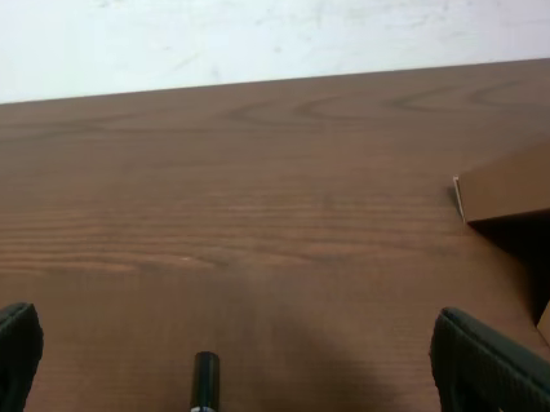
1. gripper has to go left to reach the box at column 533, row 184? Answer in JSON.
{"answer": false}
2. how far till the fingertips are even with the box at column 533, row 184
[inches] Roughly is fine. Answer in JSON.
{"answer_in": 6}
